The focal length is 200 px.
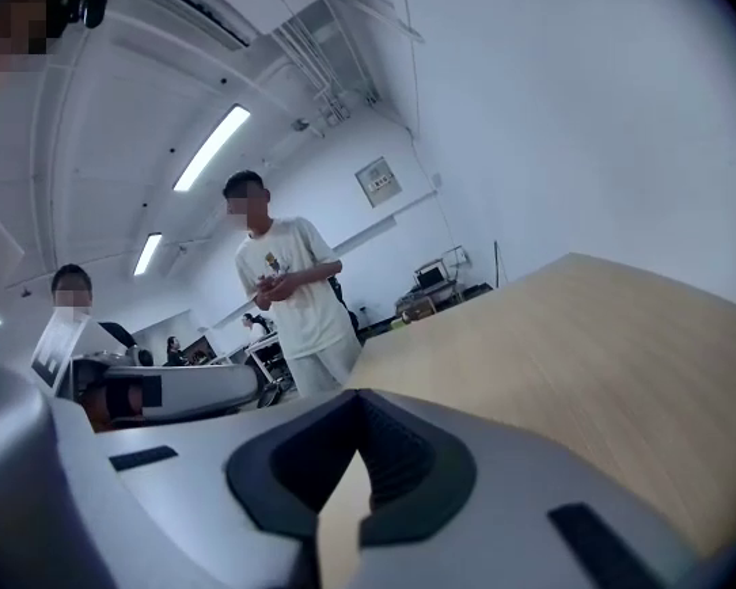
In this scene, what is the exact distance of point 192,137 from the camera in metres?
1.389

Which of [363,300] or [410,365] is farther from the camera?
[363,300]

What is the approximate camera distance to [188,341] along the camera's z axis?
404.7 cm

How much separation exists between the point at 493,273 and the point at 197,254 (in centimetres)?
523.5

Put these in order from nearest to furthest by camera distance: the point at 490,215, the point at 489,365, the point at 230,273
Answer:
the point at 489,365
the point at 490,215
the point at 230,273

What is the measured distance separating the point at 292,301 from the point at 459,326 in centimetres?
69.3

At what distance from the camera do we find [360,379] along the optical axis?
0.652 m

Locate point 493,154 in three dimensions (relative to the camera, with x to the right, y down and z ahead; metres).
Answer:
(0.667, -0.731, 0.864)

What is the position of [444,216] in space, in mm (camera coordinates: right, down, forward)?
(964, -971, 2406)

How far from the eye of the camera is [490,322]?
576mm

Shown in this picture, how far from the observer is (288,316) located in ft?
2.990

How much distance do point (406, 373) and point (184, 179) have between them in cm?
252.1

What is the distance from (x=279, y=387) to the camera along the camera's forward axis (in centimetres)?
265.2

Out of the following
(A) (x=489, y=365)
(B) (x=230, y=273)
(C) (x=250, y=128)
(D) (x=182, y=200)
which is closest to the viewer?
(A) (x=489, y=365)

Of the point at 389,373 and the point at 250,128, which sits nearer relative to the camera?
the point at 389,373

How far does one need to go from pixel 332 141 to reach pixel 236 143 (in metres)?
1.251

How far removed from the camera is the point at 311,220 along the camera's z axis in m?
2.825

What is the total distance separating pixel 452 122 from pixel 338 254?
2179 mm

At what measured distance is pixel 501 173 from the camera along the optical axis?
89.9 centimetres

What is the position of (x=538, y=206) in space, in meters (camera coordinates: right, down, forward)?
(0.777, -0.393, 0.746)

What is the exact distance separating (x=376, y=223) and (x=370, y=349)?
2.160m

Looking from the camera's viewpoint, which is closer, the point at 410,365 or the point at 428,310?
the point at 410,365

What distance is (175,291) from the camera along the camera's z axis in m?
3.759
